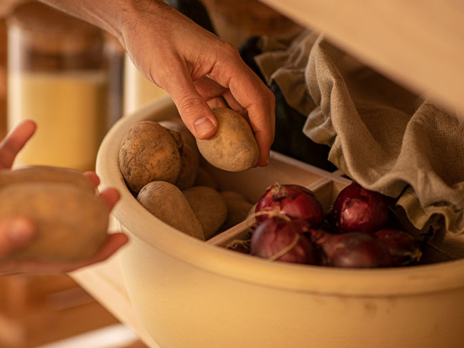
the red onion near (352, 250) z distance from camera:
84.3 cm
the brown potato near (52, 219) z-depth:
78.0 cm
